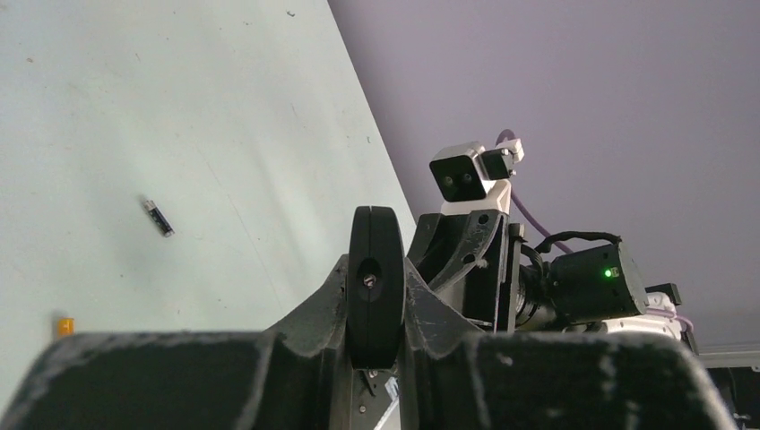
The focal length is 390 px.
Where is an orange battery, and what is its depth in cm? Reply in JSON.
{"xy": [64, 324], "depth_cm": 32.0}
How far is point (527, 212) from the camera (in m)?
0.79
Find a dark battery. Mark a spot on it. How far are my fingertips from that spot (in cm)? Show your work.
Where the fingertips would meet: at (378, 265), depth ≈ 14.9 cm
Dark battery: at (149, 205), depth ≈ 40.7 cm
Ahead = object depth − fingertip depth = 40.7 − 14.9 = 25.8 cm
Right of the fingertips ≈ -24.7 cm
Down from the fingertips ≈ -3.0 cm
Straight-line distance = √(ahead² + right² + down²) = √(25.8² + (-24.7)² + (-3.0)²) = 35.8 cm
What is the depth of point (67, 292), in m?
0.33
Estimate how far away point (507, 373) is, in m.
0.03
